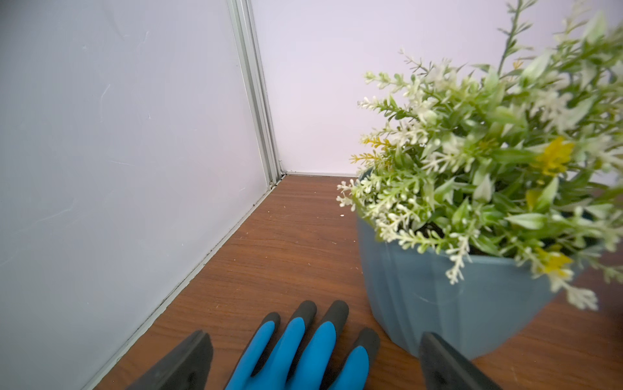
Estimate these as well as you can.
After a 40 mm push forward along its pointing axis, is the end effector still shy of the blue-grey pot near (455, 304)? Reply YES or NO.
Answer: NO
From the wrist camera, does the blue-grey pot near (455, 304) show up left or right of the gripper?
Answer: right
